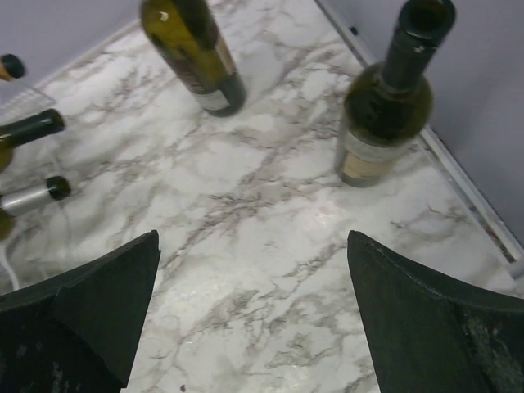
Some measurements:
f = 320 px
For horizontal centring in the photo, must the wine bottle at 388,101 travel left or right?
Left

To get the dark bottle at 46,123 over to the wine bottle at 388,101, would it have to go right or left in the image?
Right

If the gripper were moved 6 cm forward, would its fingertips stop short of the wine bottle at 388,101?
Yep

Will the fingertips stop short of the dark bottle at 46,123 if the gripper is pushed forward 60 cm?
Nope

